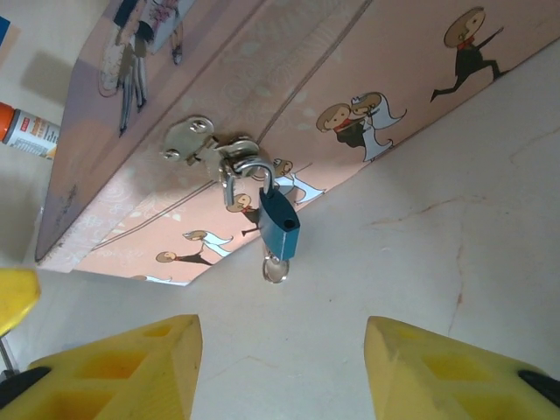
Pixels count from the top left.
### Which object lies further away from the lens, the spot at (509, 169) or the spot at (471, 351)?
The spot at (509, 169).

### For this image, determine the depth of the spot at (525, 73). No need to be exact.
About 0.12 meters.

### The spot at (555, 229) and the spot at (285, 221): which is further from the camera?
The spot at (285, 221).

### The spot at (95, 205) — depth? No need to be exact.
About 0.14 meters.

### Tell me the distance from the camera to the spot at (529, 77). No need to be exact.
About 0.12 meters.

